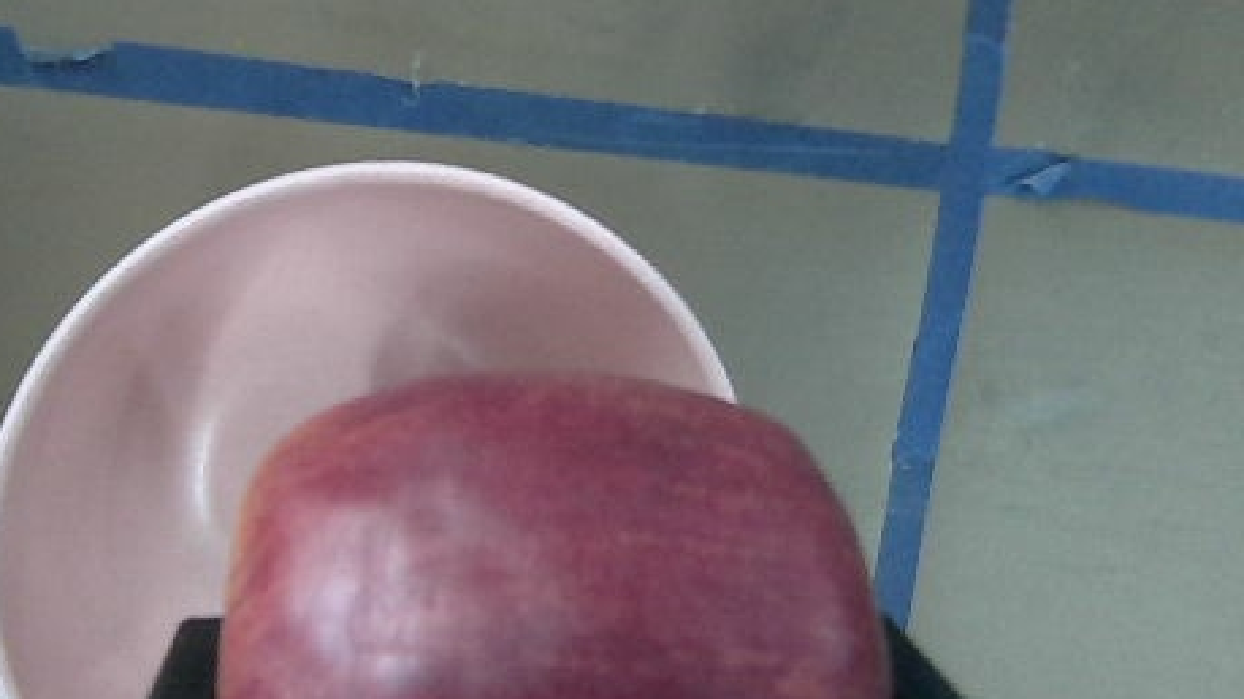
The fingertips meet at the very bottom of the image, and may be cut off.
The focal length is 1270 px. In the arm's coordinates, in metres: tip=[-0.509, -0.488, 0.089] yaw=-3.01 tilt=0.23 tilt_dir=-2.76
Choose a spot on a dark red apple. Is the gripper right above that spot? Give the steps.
Dark red apple: at (556, 684)
Going straight down, the gripper lands at: (533, 681)
Error right in the picture ≈ -0.010 m
Error up in the picture ≈ 0.017 m
Picture right, in the arm's axes = (cos(yaw), sin(yaw)) = (cos(-3.01), sin(-3.01)) = (-0.991, -0.131)
Picture up, in the arm's axes = (-sin(yaw), cos(yaw)) = (0.131, -0.991)
Move = error right × picture right + error up × picture up = -0.010 × (-0.991, -0.131) + 0.017 × (0.131, -0.991) = (0.012, -0.016) m
New position = tip + move = (-0.509, -0.488) + (0.012, -0.016) = (-0.497, -0.504) m
Length of the move = √(0.012² + (-0.016)²) = 0.02000 m
Lined up (within 0.02 m)? 0.02000 ≥ 0.02, so no
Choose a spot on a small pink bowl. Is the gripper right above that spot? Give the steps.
Small pink bowl: at (321, 285)
Going straight down, the gripper lands at: (533, 681)
Error right in the picture ≈ -0.016 m
Error up in the picture ≈ 0.045 m
Picture right, in the arm's axes = (cos(yaw), sin(yaw)) = (cos(-3.01), sin(-3.01)) = (-0.991, -0.131)
Picture up, in the arm's axes = (-sin(yaw), cos(yaw)) = (0.131, -0.991)
Move = error right × picture right + error up × picture up = -0.016 × (-0.991, -0.131) + 0.045 × (0.131, -0.991) = (0.022, -0.042) m
New position = tip + move = (-0.509, -0.488) + (0.022, -0.042) = (-0.487, -0.530) m
Length of the move = √(0.022² + (-0.042)²) = 0.047 m
Lined up (within 0.02 m)? 0.047 ≥ 0.02, so no
